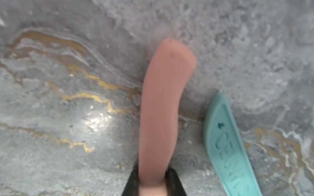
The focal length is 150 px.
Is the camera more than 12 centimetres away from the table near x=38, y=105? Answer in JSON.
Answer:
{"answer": false}
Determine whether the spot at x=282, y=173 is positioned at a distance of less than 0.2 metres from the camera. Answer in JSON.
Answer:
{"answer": true}
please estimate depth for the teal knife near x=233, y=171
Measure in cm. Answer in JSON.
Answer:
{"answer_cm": 9.0}
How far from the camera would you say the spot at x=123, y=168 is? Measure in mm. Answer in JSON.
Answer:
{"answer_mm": 93}
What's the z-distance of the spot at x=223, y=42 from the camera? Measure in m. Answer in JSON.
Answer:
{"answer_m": 0.064}
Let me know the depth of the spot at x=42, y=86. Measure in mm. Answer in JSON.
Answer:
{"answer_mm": 70}
